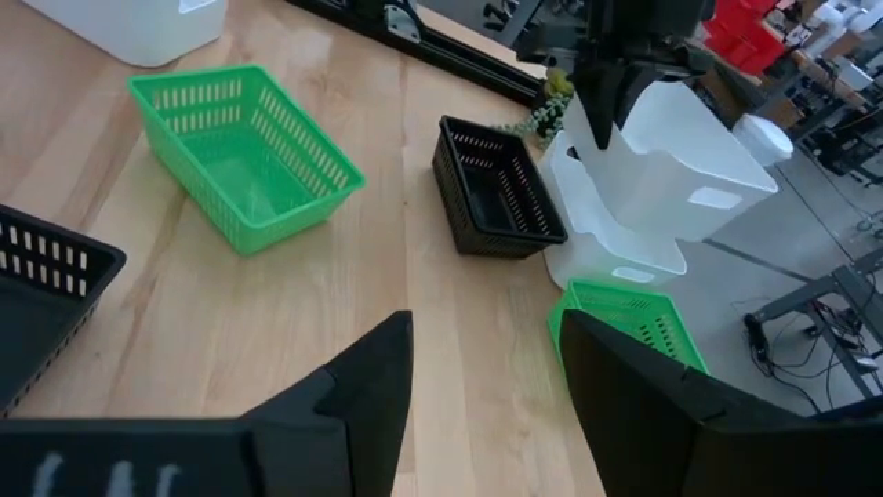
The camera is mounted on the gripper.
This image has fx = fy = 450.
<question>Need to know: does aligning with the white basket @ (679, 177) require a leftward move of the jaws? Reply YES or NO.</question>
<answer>NO</answer>
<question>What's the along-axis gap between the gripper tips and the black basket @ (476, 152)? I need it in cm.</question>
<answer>42.3 cm more.</answer>
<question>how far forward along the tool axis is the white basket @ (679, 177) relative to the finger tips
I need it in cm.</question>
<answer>About 27.6 cm along the axis.</answer>
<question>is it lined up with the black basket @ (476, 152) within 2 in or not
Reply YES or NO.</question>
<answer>YES</answer>
